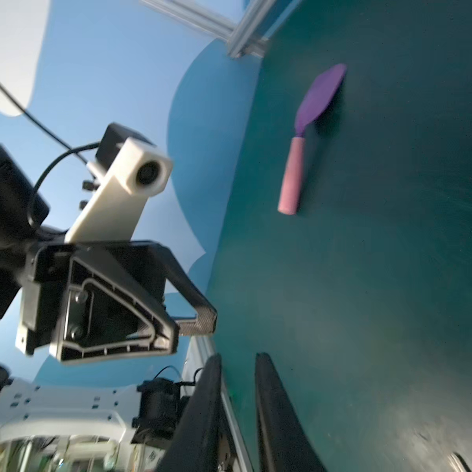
(1) After turning this image 90 degrees to the left, is the purple shovel in the bottom or top half?
Solution: top
(2) Seen from the camera, would moving rightward make the gripper's sideways miss of the pink handle worse?
Solution: no
